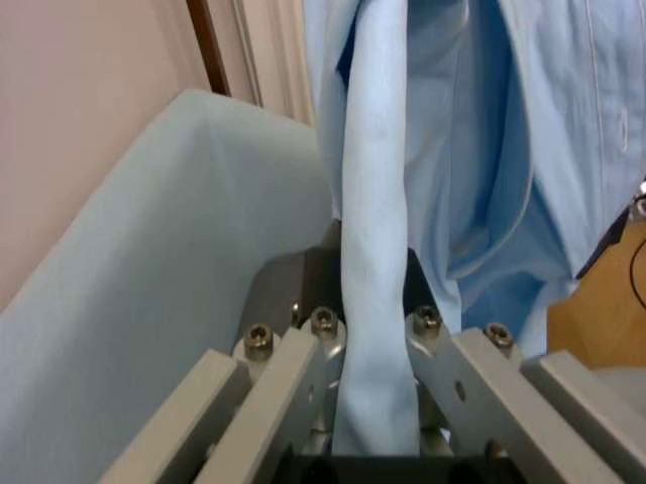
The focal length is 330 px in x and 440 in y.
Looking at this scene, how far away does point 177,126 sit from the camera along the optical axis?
0.68 meters

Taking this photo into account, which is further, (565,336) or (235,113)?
(565,336)

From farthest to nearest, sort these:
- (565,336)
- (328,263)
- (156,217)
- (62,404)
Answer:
(565,336) > (156,217) > (62,404) > (328,263)

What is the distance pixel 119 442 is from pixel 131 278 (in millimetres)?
194

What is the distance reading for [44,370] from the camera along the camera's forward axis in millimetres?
426

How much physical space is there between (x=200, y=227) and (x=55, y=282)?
0.28 m

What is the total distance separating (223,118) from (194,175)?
12.2 cm

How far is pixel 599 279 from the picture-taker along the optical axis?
1.17 metres

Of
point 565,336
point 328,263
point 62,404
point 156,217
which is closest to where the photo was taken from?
point 328,263

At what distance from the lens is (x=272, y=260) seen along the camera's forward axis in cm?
88.6

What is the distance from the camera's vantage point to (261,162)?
754 mm

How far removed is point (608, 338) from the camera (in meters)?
1.05

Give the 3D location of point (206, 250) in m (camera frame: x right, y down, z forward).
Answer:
(-0.254, 0.012, 0.725)

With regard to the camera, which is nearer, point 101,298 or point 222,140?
point 101,298

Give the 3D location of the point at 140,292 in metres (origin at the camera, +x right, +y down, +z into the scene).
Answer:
(-0.310, 0.064, 0.561)

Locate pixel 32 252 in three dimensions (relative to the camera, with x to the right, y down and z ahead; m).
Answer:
(-0.434, 0.011, 0.489)

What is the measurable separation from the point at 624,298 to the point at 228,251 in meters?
1.31

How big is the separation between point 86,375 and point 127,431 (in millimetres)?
108

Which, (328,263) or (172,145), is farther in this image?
(172,145)

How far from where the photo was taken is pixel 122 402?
0.52m

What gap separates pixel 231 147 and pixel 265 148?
0.260ft

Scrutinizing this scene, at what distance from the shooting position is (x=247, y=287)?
88.0 cm

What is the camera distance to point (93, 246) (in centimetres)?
51.3
